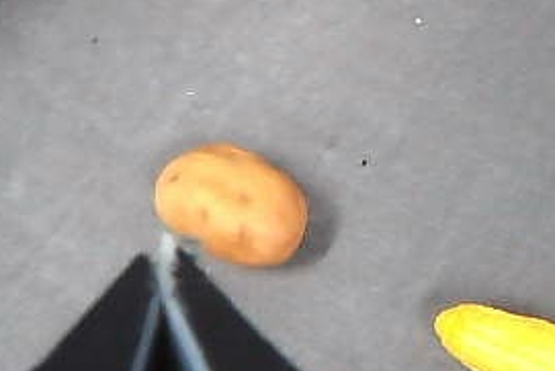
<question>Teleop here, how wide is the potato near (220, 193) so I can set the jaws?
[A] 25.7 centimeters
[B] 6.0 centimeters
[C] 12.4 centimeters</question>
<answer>B</answer>
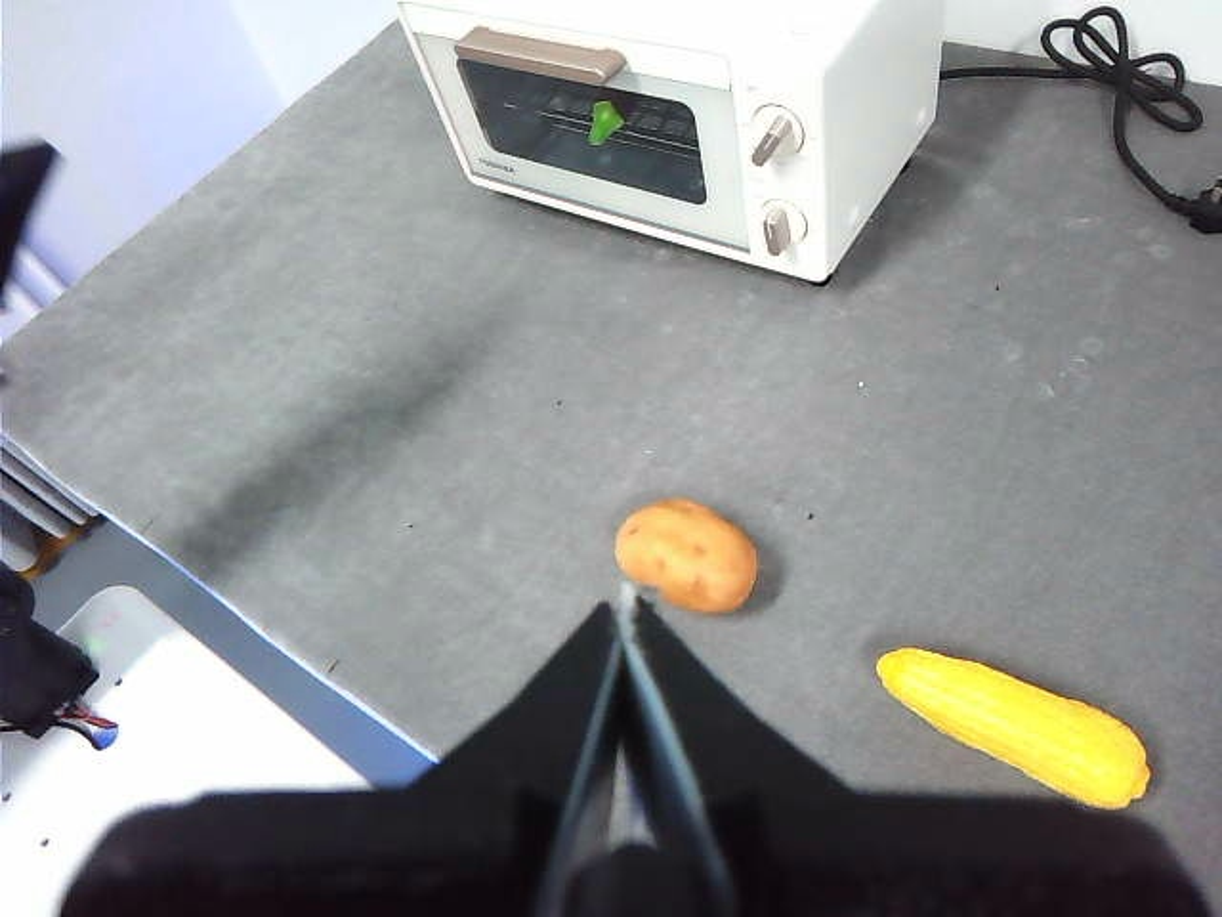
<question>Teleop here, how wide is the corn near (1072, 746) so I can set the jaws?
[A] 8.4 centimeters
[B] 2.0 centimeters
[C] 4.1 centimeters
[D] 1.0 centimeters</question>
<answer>C</answer>
